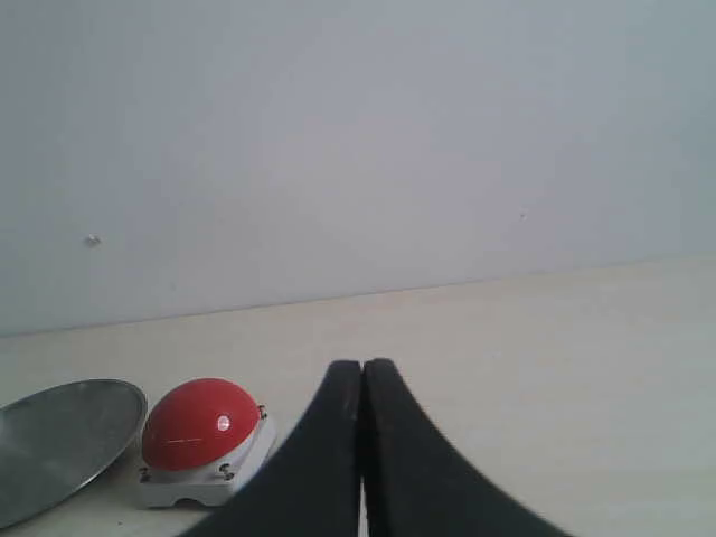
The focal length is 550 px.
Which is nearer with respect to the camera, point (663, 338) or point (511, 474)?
point (511, 474)

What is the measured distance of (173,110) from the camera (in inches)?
24.77

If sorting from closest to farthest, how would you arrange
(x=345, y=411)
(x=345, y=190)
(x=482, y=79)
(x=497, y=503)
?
(x=497, y=503), (x=345, y=411), (x=482, y=79), (x=345, y=190)

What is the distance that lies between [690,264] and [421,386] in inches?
14.18

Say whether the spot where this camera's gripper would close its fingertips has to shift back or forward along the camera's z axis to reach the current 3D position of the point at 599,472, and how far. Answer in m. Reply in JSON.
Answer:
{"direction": "forward", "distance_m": 0.255}

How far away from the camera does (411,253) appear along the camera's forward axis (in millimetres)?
676

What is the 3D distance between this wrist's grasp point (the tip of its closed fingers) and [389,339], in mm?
469

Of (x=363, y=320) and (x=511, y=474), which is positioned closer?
(x=511, y=474)

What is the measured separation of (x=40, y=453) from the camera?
1.642 ft

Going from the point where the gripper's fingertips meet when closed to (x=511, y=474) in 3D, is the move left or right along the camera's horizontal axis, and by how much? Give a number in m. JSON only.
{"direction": "right", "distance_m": 0.106}

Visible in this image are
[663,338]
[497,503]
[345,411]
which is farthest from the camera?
[663,338]

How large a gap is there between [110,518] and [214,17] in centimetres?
47.8

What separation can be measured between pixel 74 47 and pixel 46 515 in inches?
18.44

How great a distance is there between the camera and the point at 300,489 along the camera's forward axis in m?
0.071

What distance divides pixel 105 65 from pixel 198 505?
47.0 centimetres

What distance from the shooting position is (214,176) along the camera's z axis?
657 millimetres

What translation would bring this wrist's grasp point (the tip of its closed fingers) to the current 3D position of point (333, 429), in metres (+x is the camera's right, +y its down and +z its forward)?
(-0.005, -0.005, -0.033)

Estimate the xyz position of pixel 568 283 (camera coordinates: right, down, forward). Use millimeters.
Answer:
(243, 41, 633)

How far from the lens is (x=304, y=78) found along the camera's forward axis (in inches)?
23.75

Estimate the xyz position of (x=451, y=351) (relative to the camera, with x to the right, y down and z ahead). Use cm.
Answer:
(9.3, 10.2, 54.0)

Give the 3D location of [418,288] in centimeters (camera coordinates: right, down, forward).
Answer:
(7.9, 5.1, 68.7)

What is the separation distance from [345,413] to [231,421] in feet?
1.142

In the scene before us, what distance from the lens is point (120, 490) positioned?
0.442m

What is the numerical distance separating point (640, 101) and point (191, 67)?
0.482 metres

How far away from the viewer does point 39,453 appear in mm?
500

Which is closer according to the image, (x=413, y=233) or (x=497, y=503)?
(x=497, y=503)

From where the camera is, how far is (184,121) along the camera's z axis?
2.078ft
